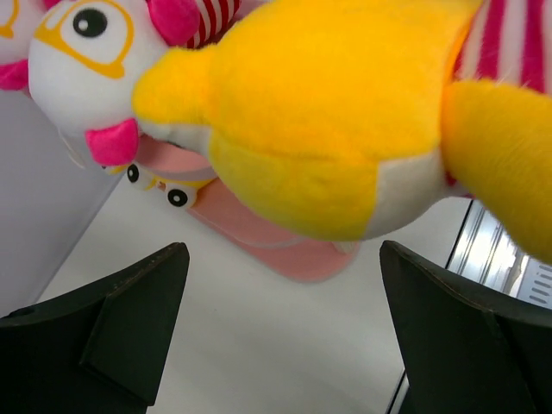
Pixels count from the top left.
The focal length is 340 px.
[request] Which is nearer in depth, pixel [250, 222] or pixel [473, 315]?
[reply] pixel [473, 315]
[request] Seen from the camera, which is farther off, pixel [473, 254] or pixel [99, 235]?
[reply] pixel [99, 235]
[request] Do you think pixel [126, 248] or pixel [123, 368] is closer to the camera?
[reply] pixel [123, 368]
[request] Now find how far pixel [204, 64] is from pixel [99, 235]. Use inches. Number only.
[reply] 29.4
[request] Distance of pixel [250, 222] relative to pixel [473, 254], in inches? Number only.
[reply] 12.9
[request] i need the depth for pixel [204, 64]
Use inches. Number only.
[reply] 4.2
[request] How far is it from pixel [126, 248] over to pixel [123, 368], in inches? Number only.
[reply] 26.4
